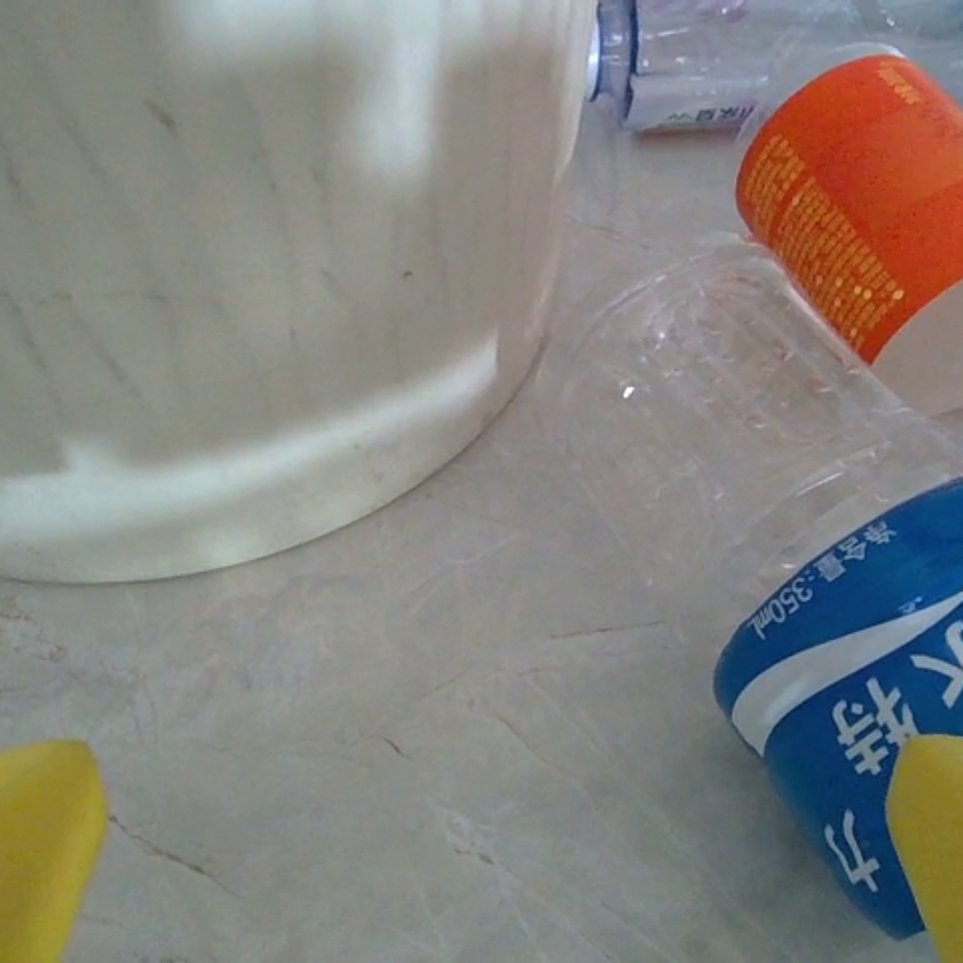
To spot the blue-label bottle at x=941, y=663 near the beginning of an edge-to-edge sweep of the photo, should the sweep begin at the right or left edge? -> Right
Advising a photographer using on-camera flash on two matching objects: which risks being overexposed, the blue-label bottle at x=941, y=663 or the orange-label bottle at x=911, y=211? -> The blue-label bottle
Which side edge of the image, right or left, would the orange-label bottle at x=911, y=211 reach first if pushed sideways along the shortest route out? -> Right
